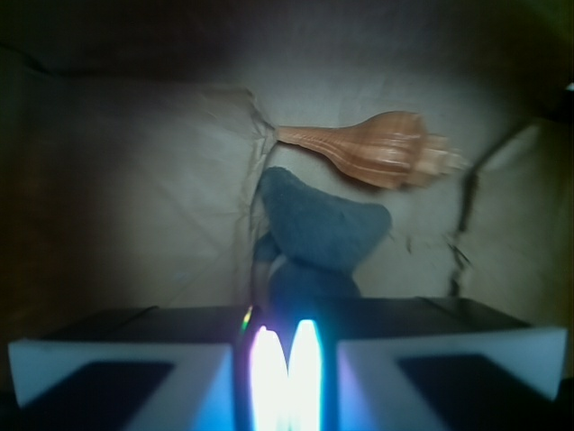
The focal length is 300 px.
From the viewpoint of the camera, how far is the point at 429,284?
0.145m

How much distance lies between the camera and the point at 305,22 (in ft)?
0.367

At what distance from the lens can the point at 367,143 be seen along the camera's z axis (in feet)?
0.371

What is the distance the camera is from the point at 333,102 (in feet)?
0.432

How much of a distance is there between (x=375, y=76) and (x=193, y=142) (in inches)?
3.32

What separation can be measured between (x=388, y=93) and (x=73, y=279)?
16.7 cm

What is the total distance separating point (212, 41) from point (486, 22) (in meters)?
0.106

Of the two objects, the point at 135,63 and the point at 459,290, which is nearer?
the point at 135,63

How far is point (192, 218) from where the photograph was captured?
0.432 feet

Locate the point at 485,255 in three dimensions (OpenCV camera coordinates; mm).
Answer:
(98, 20, 145)

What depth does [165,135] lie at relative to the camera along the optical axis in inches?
4.91

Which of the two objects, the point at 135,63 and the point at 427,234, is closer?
the point at 135,63

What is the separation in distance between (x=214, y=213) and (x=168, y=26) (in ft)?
0.247

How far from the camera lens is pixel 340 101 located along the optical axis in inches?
5.19

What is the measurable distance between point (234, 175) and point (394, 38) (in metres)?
0.086

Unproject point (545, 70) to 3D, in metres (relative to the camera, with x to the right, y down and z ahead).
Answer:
(0.114, -0.064, 0.121)

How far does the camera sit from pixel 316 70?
12.7 cm

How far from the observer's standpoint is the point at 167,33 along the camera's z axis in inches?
4.26

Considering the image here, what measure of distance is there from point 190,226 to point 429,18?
0.128 metres

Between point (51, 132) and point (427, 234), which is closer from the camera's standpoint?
point (51, 132)

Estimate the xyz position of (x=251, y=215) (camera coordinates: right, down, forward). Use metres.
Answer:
(-0.016, 0.000, 0.133)
